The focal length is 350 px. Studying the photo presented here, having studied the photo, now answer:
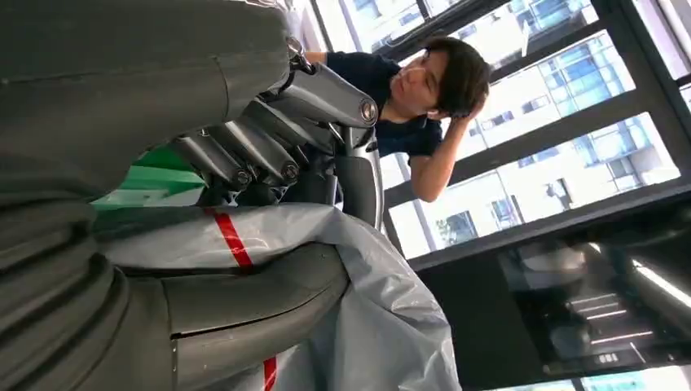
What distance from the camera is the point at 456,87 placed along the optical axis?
2.978 feet

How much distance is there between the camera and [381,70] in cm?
106.7

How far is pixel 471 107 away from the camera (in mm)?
926

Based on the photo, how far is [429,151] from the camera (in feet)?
3.61

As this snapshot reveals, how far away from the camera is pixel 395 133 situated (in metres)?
1.09

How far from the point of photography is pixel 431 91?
934 mm

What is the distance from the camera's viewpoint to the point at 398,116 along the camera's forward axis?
1049mm

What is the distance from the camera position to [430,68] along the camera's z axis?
92.2 cm
